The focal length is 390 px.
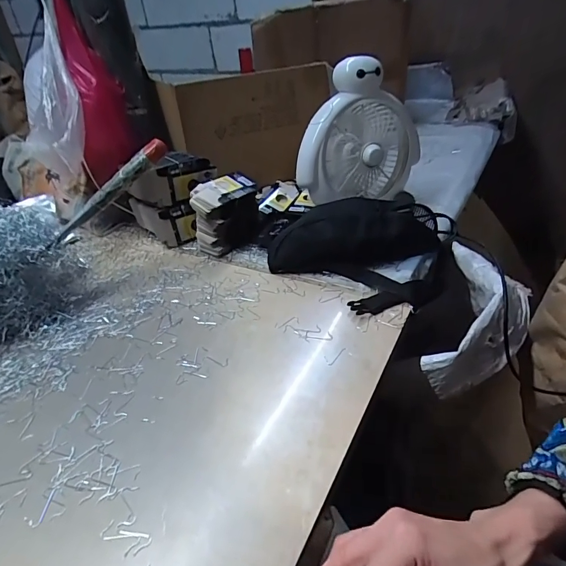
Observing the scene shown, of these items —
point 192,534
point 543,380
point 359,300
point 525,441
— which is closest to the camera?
point 192,534

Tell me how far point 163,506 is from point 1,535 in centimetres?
13.8

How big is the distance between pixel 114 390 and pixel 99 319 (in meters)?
0.154

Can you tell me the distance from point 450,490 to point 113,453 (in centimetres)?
60.9

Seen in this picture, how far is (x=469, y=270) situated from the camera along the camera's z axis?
0.641 meters

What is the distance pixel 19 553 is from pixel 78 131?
24.20 inches

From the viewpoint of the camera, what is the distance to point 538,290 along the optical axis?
1644mm

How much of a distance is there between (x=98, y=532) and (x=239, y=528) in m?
0.121

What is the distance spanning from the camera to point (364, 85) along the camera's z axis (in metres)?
0.665

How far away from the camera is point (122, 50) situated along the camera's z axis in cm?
69.8

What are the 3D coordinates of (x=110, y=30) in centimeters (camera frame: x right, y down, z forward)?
(-29.9, -43.9, 67.6)

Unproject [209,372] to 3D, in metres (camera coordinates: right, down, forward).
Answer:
(-0.090, 0.110, 0.476)

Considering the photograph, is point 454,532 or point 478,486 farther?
point 478,486

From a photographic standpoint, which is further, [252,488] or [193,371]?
[193,371]

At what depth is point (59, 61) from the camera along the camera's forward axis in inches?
25.14

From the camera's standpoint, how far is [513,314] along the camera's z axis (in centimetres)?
56.2

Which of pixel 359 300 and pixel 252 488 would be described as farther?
pixel 359 300

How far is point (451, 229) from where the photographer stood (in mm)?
615

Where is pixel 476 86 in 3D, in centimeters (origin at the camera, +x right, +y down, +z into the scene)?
(73.9, -75.0, 148.2)

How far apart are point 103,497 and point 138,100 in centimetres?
67.3

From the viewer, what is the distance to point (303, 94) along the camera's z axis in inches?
35.29

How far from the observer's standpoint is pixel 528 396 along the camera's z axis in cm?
100.7

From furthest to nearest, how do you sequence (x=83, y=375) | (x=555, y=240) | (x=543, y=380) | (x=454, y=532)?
(x=555, y=240) > (x=543, y=380) > (x=83, y=375) > (x=454, y=532)
